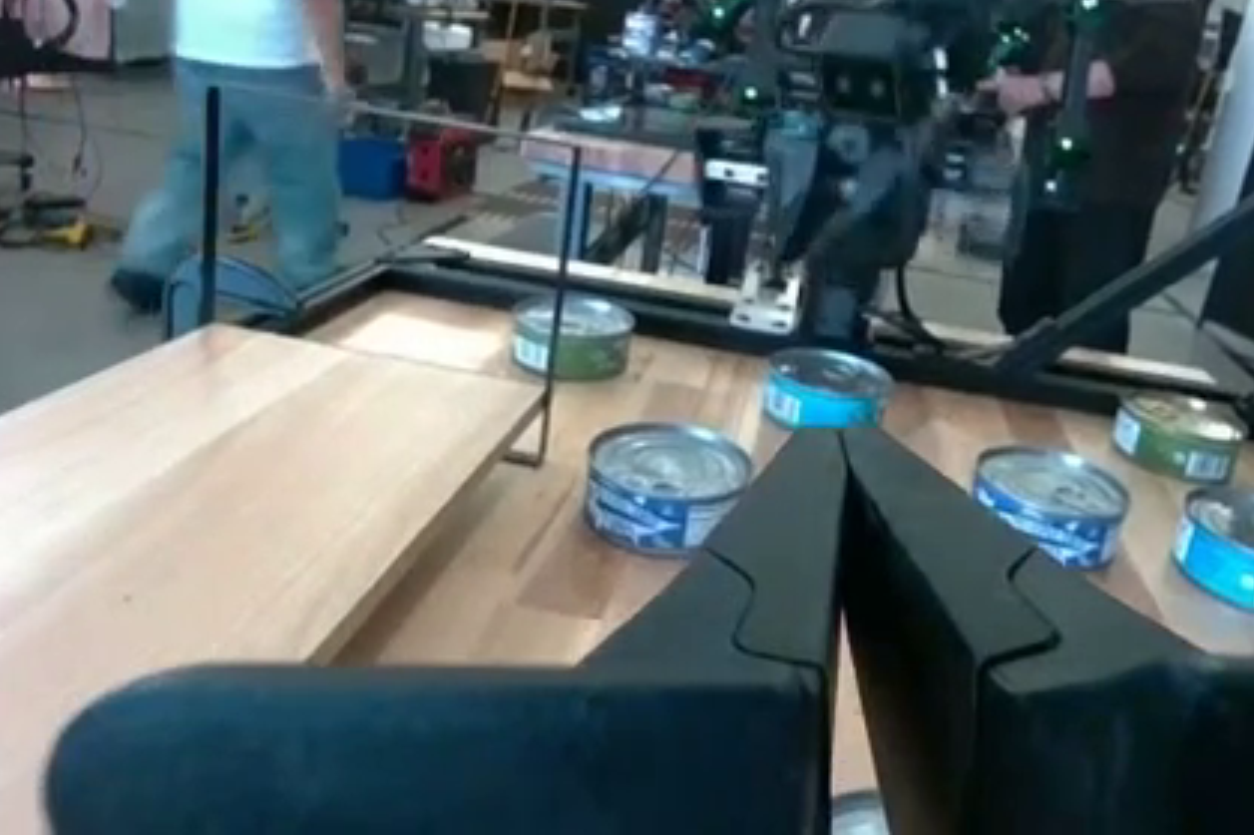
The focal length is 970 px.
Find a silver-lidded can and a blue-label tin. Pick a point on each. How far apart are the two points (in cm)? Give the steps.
Silver-lidded can: pixel (1174, 432), depth ≈ 65.8 cm
Blue-label tin: pixel (827, 387), depth ≈ 63.3 cm
Offset in the image plane ≈ 24.1 cm
Depth offset = 65.8 - 63.3 = 2.5 cm
Total distance = √(offset in the image plane² + depth offset²) = √(24.1² + 2.5²) = 24.2 cm
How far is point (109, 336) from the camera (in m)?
2.650
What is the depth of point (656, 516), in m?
0.470
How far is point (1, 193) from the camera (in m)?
3.424
